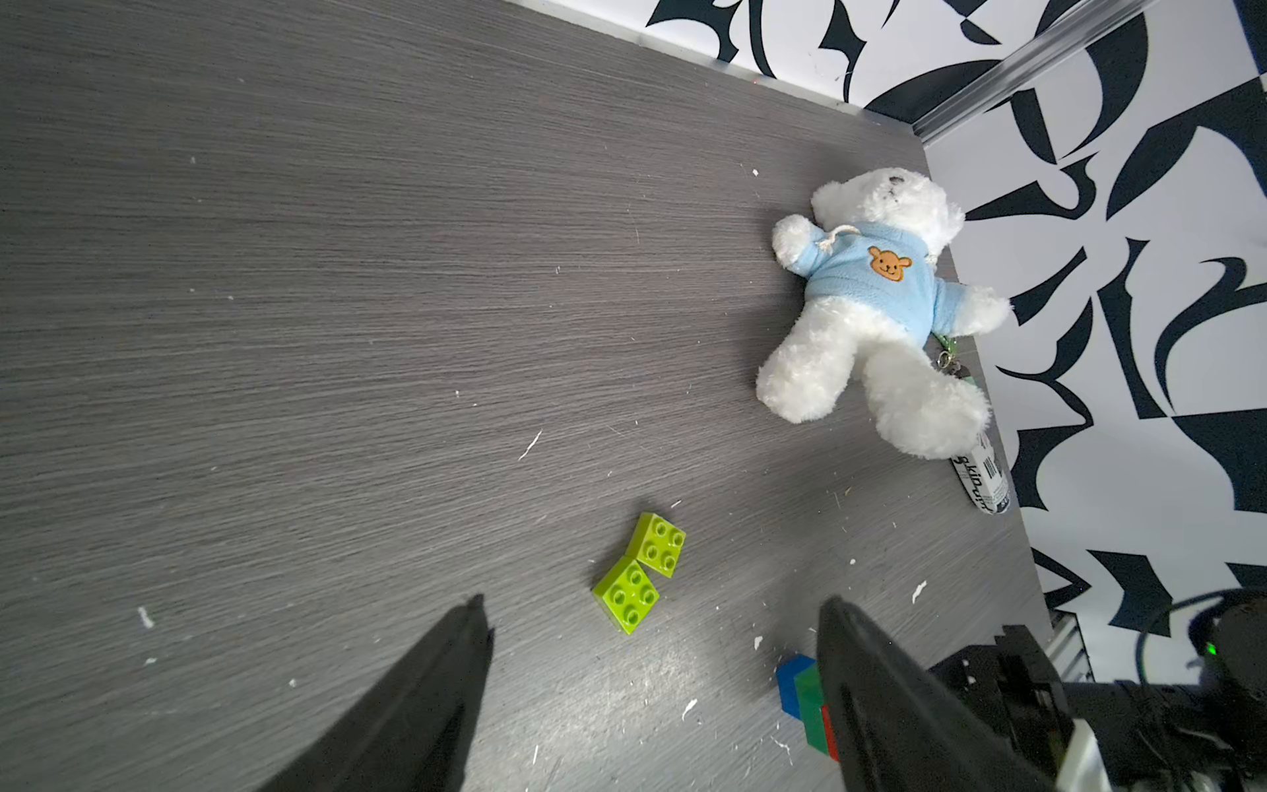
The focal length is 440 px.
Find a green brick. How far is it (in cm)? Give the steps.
Position in the image: (627, 595)
Opposite edges: (607, 575), (648, 612)
Size in pixels = sqrt((648 - 607)^2 + (612 - 575)^2) = 55 px
Actual size: about 3.7 cm
Depth = focal length * actual size / size in pixels = 440 * 3.7 / 55 = 29.6 cm
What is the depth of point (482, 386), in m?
0.293
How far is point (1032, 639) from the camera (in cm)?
27.4
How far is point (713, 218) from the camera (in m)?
0.431
